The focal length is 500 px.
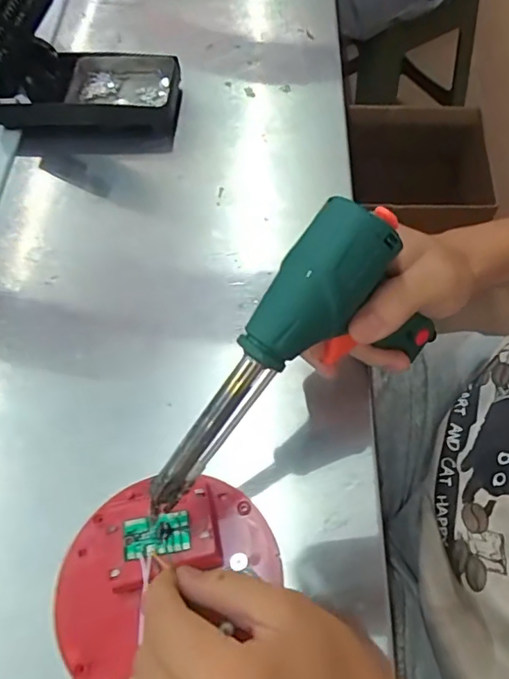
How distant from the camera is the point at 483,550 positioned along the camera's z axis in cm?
33.1

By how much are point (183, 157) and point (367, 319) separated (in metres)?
0.29

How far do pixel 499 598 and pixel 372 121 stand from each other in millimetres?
937

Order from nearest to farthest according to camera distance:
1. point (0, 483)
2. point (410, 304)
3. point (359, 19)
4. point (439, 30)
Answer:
point (410, 304) < point (0, 483) < point (359, 19) < point (439, 30)

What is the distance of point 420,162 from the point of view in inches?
42.46

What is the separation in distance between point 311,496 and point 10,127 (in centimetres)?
45.7

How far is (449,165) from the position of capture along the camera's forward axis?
43.23 inches

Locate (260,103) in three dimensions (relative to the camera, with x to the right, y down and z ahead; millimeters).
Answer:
(9, -227, 491)

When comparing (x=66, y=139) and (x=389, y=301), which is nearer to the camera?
(x=389, y=301)

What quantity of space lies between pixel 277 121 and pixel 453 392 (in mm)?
302

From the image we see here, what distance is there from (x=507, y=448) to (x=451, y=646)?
0.15 meters

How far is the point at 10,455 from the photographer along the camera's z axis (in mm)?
347

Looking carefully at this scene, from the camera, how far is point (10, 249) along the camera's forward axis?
1.418ft

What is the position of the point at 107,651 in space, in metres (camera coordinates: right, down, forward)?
(-0.076, 0.165, 0.273)

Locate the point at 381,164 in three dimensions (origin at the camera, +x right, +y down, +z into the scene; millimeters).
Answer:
(280, -379, 1071)

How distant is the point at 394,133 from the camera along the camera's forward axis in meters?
1.03

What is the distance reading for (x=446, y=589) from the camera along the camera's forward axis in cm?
35.3

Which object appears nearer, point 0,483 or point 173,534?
point 173,534

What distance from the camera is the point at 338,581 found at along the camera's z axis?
46.2 centimetres

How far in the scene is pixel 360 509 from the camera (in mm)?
491

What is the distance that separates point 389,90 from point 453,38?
0.19m

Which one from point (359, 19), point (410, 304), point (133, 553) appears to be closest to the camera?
point (410, 304)

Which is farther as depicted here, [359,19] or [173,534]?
[359,19]
